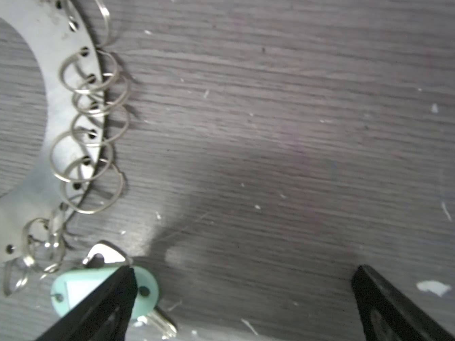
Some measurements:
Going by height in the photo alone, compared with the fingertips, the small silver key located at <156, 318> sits lower.
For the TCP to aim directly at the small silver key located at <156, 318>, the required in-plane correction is 4.0 cm to the left and 2.5 cm down.
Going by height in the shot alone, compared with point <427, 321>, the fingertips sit higher.
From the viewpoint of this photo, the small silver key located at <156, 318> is 10.4 cm away.
